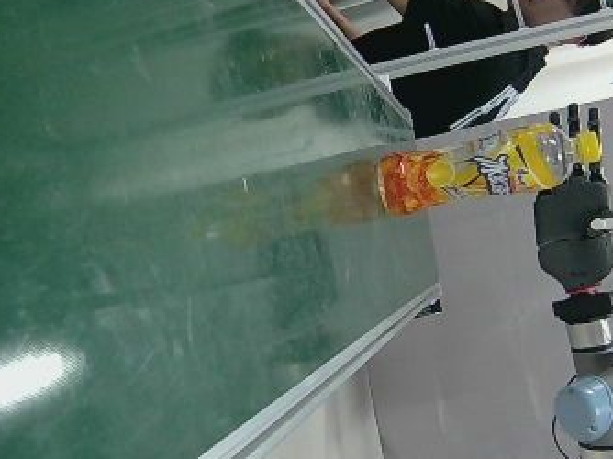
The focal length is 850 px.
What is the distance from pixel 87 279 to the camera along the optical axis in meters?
0.279

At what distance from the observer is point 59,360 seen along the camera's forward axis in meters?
0.252

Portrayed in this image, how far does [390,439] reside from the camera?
1.696 m

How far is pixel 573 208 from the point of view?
123.7cm

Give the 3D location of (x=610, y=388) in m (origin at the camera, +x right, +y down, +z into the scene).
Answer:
(0.404, 0.212, 1.127)

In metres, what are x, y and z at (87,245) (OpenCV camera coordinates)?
(-0.074, 0.005, 0.285)

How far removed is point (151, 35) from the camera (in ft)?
1.266

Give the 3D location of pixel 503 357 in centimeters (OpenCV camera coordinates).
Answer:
(38.5, 24.9, 165.1)

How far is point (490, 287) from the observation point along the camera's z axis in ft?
5.444

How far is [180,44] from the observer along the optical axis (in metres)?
0.418

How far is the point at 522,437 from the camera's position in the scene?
5.370 ft

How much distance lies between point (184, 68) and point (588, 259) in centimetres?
94.7

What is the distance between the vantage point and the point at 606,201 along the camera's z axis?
123.6 centimetres
